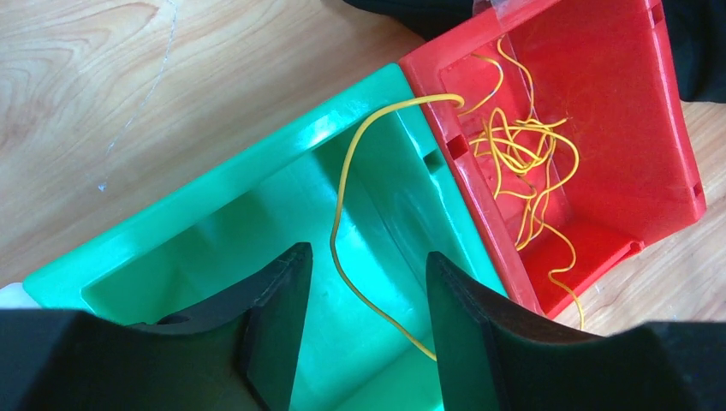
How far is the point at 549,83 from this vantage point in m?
0.22

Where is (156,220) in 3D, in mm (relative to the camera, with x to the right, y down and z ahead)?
(-58, 3, 99)

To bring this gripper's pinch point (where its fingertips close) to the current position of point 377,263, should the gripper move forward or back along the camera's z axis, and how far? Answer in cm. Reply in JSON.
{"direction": "forward", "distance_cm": 6.2}

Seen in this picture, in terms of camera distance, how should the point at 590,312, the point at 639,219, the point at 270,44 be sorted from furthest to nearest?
1. the point at 590,312
2. the point at 639,219
3. the point at 270,44

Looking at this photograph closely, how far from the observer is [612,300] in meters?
0.29

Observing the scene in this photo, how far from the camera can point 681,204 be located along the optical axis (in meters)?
0.19

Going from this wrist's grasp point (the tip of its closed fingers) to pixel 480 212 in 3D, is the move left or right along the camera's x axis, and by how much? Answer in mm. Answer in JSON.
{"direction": "right", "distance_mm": 42}

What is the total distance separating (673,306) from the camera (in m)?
0.32

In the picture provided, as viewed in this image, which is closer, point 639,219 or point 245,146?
point 245,146

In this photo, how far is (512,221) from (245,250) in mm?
164

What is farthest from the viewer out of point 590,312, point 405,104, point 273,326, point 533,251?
point 590,312

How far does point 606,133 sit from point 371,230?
14.3cm

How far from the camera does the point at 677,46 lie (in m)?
0.25

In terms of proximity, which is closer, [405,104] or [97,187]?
[405,104]

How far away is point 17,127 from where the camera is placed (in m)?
0.15

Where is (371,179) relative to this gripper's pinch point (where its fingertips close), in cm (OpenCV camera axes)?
(0.2, -3.3, 3.4)

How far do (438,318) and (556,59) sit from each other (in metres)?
0.17

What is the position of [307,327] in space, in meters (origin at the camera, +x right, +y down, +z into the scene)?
(-0.034, 0.065, 0.203)

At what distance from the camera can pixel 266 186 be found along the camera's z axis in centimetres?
18.3

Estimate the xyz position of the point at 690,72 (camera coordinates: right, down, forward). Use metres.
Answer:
(0.227, -0.097, 0.258)

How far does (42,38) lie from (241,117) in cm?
7.9

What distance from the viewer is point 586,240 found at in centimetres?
23.9

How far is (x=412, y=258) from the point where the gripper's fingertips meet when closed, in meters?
0.06

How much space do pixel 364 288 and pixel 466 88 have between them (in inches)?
5.06

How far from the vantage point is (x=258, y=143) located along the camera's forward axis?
0.354 feet

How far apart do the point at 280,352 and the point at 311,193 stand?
4.10 inches
